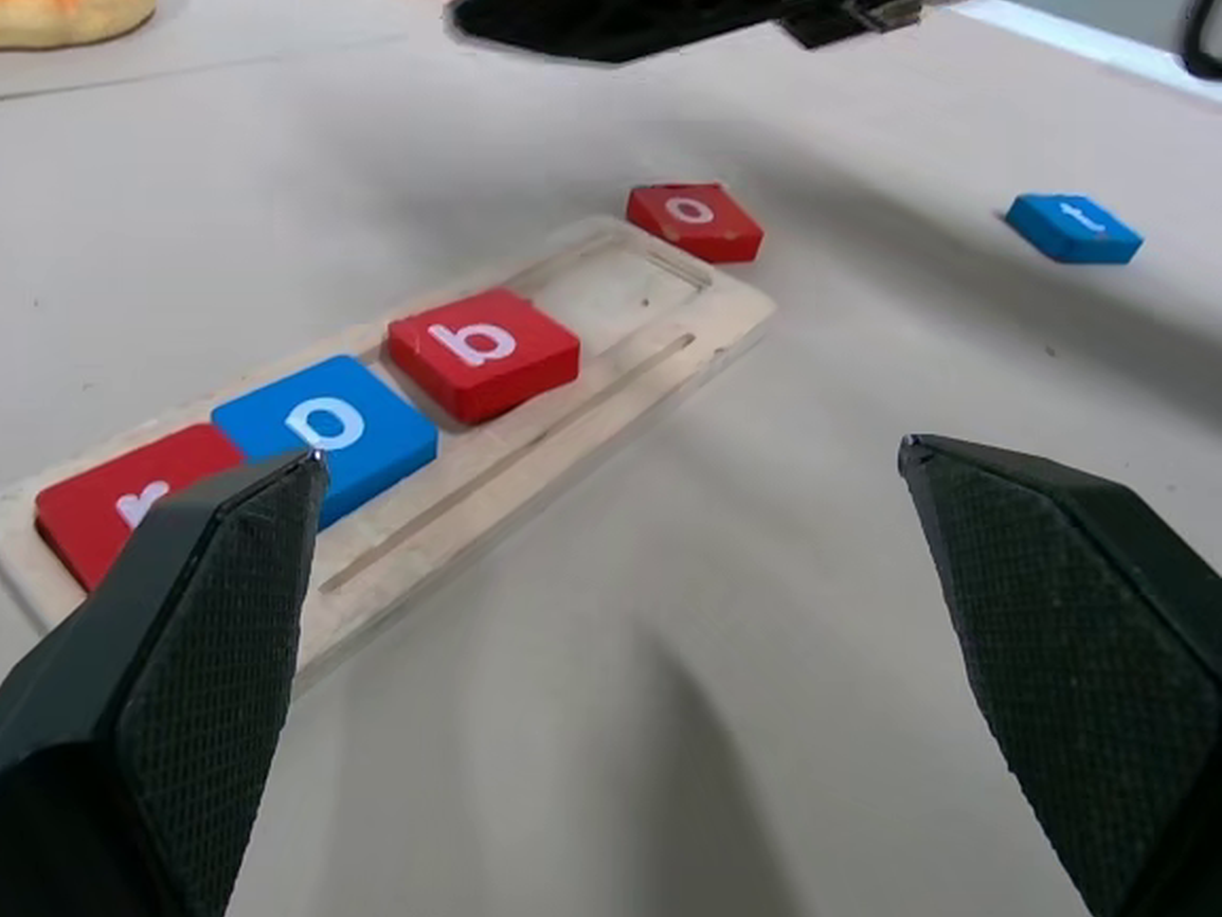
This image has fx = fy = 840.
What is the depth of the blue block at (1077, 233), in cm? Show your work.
True size ≈ 4.3 cm
Edge pixels: (1021, 196), (1123, 264)
Apparent size = sqrt((1123 - 1021)^2 + (264 - 196)^2) = 123 px
Distance from the camera = focal length * true size / apparent size = 840 * 4.3 / 123 = 29.4 cm
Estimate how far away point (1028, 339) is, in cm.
25.1
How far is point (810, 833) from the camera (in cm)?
12.6
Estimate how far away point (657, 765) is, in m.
0.13
